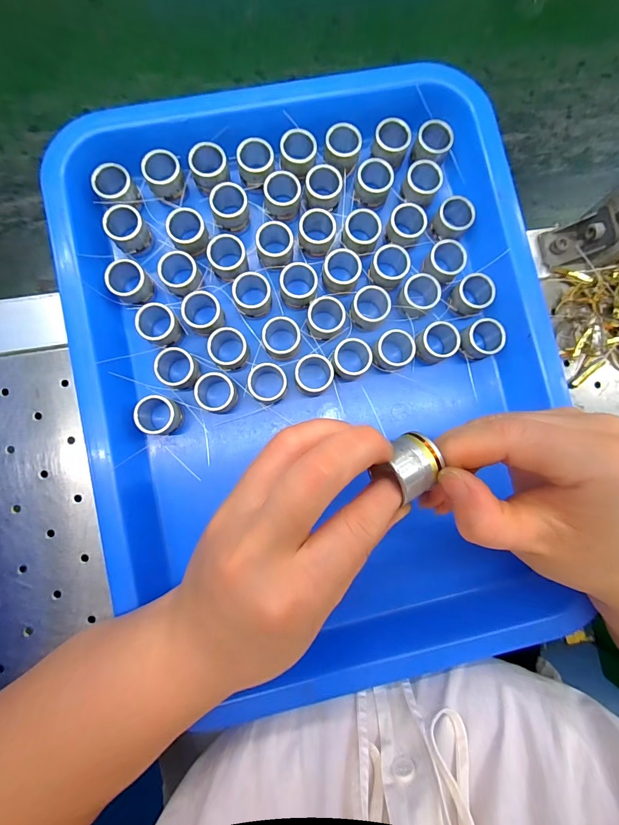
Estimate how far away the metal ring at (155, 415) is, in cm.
24.1
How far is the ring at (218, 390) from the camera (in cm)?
24.4
